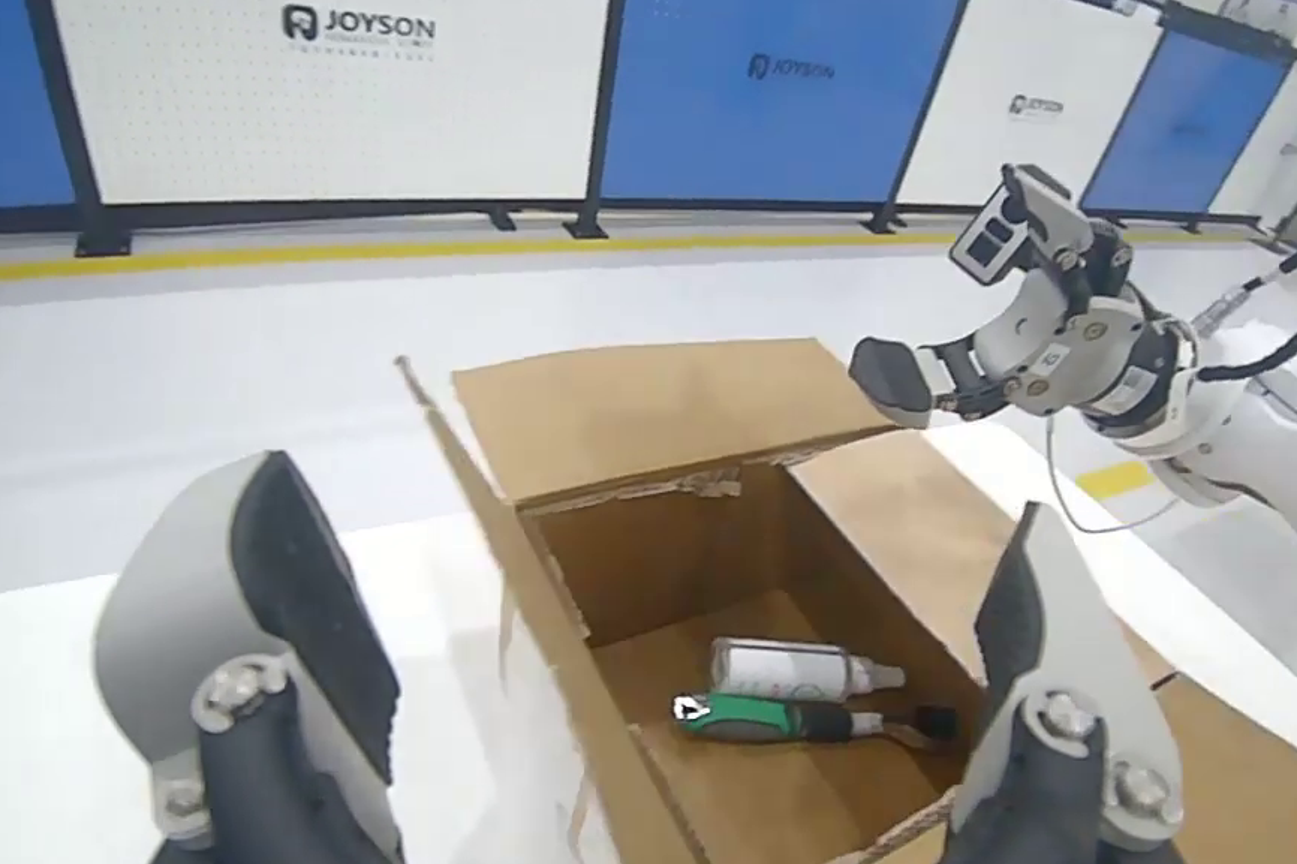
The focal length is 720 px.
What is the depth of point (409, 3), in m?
2.006
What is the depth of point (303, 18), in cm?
191.6
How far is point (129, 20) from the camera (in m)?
1.733
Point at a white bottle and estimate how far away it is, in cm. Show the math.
Position in the image: (800, 668)
Edge pixels: (712, 665), (905, 678)
Span in pixels = sqrt((905 - 712)^2 + (678 - 665)^2) = 193 px
True span: about 14.2 cm
Depth = focal length * true span / span in pixels = 720 * 14.2 / 193 = 53.0 cm
